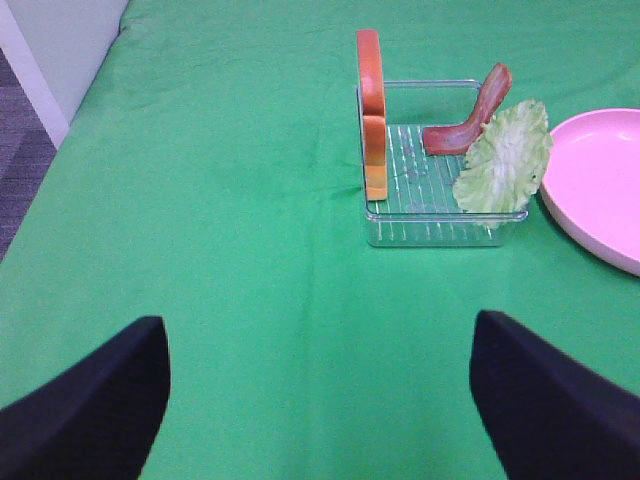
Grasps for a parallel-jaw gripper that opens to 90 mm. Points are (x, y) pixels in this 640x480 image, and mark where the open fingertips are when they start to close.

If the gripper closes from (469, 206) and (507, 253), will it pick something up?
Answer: Yes

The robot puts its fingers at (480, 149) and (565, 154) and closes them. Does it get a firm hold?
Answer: Yes

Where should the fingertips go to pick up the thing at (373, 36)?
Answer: [[452, 196], [559, 208]]

